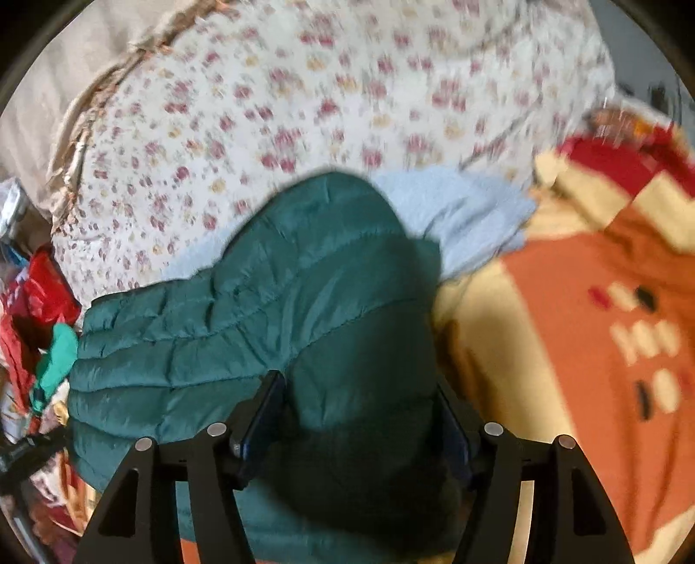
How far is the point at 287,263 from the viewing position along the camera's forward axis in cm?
16.2

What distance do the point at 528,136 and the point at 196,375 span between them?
1.552ft

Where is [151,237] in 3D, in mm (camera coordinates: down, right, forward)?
(-130, -369, 386)

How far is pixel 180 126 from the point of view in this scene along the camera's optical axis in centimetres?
30.2

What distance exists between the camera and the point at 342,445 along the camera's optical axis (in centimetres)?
8.8

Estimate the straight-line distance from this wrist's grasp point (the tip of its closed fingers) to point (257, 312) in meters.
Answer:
0.074

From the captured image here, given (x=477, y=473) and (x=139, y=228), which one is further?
(x=139, y=228)

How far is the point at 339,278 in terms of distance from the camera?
136mm

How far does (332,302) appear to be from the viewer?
0.129 meters

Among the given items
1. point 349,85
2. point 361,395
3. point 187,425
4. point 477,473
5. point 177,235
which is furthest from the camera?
point 177,235

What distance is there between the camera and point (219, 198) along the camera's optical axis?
0.349 metres

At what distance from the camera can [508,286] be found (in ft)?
0.688

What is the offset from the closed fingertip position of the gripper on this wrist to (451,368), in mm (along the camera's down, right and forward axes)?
(7, 72, 50)

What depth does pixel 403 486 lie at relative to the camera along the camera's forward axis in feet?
0.247

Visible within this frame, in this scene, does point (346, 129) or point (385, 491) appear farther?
point (346, 129)

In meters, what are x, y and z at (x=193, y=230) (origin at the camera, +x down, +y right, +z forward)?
(-0.126, -0.255, 0.369)

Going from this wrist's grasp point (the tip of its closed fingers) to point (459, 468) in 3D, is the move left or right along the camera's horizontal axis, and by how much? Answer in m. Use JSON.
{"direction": "right", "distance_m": 0.032}

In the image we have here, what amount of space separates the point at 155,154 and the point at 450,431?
54.6 centimetres

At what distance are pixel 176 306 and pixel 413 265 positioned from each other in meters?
0.201

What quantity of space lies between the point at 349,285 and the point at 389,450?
0.078 meters

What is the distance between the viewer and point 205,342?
163mm

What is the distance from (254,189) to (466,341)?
13.17 inches

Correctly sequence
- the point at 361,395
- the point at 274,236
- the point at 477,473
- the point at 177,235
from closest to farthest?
1. the point at 477,473
2. the point at 361,395
3. the point at 274,236
4. the point at 177,235

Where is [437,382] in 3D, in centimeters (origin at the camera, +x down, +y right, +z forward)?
(3.0, 3.6, 10.3)

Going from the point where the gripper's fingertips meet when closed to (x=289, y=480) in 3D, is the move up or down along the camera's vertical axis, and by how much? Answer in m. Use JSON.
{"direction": "down", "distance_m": 0.028}

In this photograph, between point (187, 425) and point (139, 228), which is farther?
point (139, 228)

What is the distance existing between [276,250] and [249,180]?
0.236 meters
